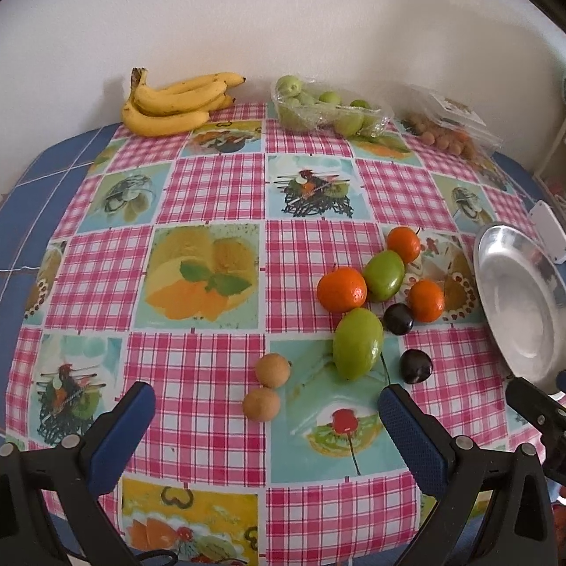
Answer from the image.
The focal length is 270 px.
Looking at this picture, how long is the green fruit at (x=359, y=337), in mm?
54 millimetres.

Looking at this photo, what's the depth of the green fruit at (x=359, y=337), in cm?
18.2 centimetres.

